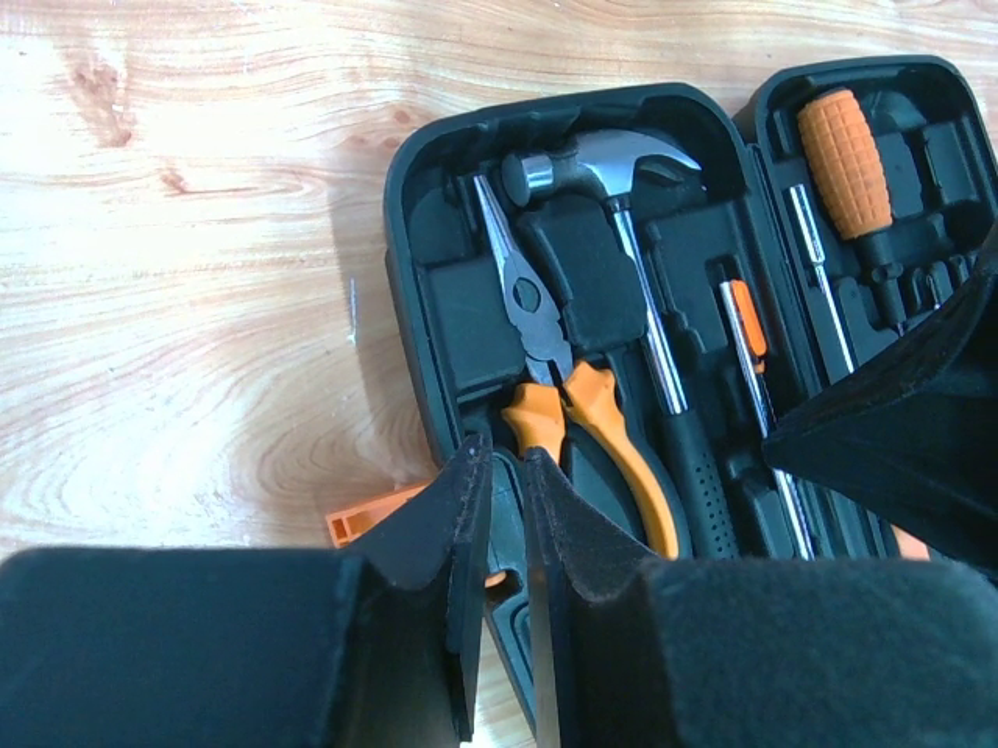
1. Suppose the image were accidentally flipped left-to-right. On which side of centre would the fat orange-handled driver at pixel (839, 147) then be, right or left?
left
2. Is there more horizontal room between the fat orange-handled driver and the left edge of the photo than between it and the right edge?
yes
